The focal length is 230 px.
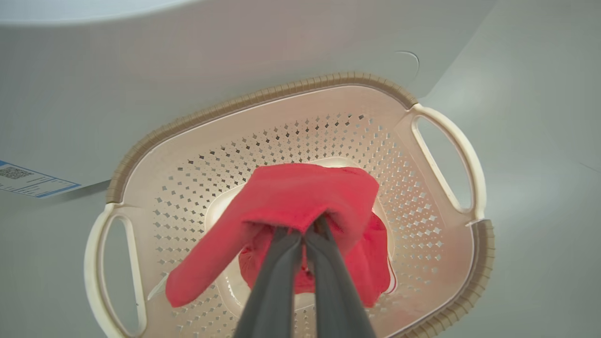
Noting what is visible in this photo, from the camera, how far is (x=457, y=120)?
0.39m

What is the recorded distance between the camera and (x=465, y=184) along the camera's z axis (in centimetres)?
35.8

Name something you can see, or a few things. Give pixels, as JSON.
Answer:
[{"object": "cream basket", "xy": [263, 96]}, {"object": "blue sticker", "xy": [28, 181]}]
